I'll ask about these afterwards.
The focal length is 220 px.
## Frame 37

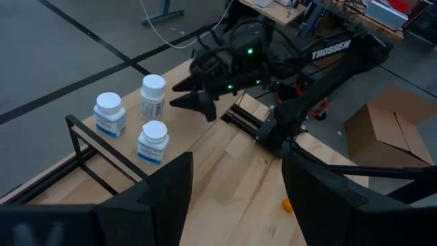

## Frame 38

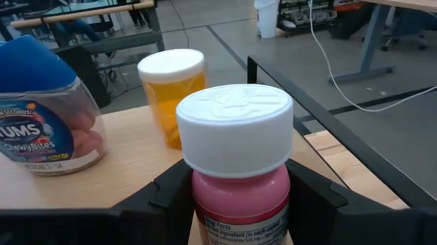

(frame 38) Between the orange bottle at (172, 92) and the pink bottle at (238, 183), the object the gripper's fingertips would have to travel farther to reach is the orange bottle.
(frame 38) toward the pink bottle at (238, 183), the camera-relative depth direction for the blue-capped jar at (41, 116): closer
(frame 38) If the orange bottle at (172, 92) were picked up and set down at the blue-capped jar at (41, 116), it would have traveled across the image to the left.
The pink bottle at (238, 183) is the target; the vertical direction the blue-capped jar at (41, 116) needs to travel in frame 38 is down.
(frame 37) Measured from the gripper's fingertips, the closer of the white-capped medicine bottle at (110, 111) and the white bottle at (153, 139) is the white bottle.
